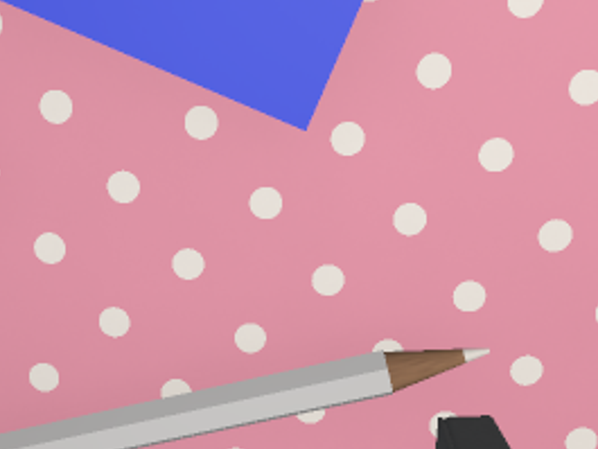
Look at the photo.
the pencil near (188, 416) distance from viewpoint (cm) ... 17.4
depth reading for the spot at (411, 122) (cm) ... 17.1
the pencil near (188, 416)–the spot at (411, 122) distance (cm) ... 6.8
viewer distance to the spot at (481, 129) (cm) ... 17.2
measured depth of the spot at (156, 341) (cm) ... 18.0
